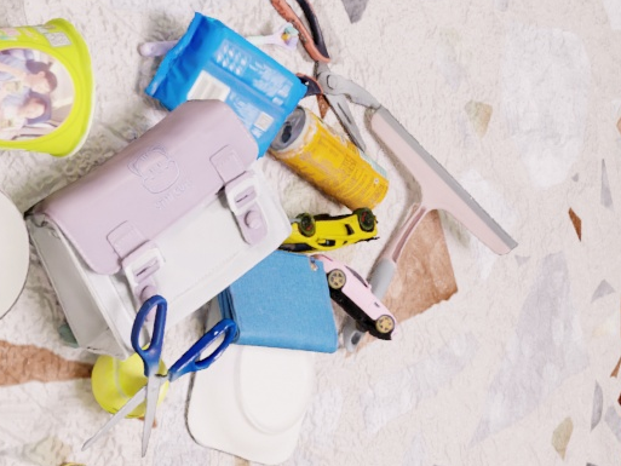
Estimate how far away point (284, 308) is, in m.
1.04
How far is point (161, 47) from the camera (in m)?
1.06
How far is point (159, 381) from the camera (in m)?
0.90
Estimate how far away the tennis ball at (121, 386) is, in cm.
94.7
